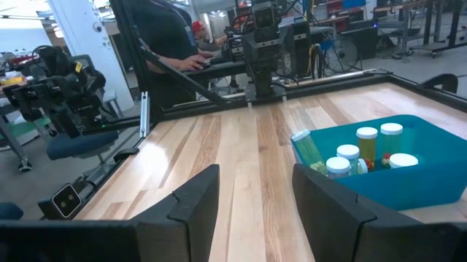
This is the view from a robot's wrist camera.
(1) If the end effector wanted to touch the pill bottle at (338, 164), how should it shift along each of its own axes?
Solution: Measured from the fingertips in the gripper's own frame, the pill bottle at (338, 164) lies 4.3 in to the right, 3.0 in down and 6.0 in forward.
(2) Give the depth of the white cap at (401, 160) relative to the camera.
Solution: The white cap at (401, 160) is at a depth of 10.4 in.
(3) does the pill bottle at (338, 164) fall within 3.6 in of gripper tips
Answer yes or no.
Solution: no
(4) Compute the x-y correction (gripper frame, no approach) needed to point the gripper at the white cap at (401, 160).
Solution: To line the gripper up with the white cap at (401, 160) in its own frame, it should move 6.9 in to the right and 2.6 in down.
